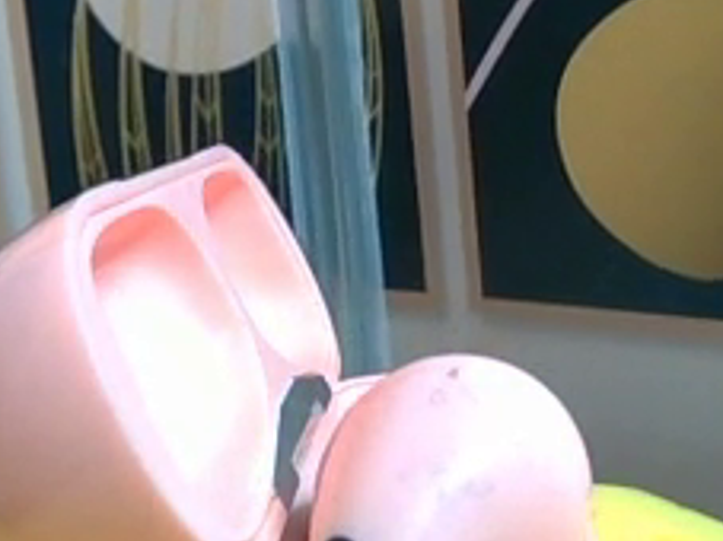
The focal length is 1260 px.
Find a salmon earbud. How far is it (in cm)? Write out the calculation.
Position in the image: (453, 478)
Endpoints: (313, 510), (587, 510)
Size in pixels = 587 - 313 = 274 px
True size ~ 1.5 cm
Depth = focal length * true size / size in pixels = 1260 * 1.5 / 274 = 6.9 cm
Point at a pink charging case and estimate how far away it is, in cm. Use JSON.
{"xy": [135, 501], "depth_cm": 5.6}
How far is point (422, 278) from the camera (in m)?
0.86
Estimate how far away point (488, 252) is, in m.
0.83
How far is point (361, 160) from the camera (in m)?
0.86
